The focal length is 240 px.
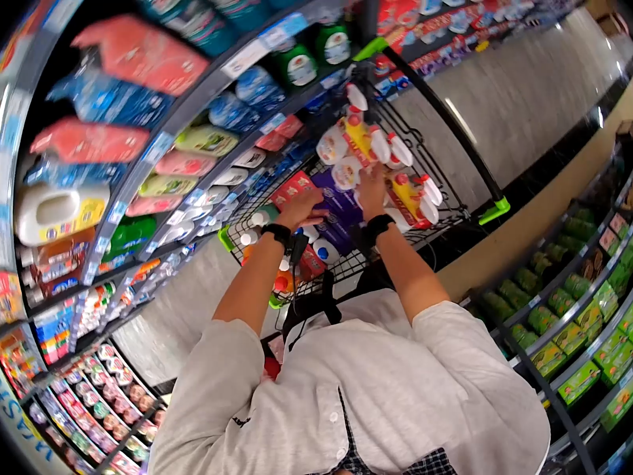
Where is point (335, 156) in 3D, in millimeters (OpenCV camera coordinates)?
(57, -249, 718)

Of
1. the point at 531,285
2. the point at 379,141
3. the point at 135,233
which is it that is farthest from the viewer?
the point at 531,285

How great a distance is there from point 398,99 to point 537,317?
1571 millimetres

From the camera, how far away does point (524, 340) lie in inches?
31.60

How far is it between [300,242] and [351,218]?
388 mm

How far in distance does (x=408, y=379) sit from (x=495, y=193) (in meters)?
0.465

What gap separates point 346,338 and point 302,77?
1.982 feet

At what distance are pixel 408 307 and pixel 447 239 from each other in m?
1.314

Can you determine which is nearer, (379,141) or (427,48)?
(379,141)

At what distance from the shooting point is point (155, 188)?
0.571 m

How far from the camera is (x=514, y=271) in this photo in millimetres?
1313

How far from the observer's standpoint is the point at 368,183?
0.520 metres

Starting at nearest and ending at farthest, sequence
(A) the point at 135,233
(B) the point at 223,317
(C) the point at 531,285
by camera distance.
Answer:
(B) the point at 223,317 < (A) the point at 135,233 < (C) the point at 531,285

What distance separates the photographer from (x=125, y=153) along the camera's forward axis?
0.347 m

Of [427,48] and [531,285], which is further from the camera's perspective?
[531,285]

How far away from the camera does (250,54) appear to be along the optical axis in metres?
0.318

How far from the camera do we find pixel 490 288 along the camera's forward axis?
1345 mm

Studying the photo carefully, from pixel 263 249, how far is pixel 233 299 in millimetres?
117

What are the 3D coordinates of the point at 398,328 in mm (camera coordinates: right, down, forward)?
(179, 201, 488)

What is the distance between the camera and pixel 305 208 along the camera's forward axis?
0.531m

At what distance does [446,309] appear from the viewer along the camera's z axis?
0.342m

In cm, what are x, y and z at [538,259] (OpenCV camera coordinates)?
(146.7, 14.8, 110.7)
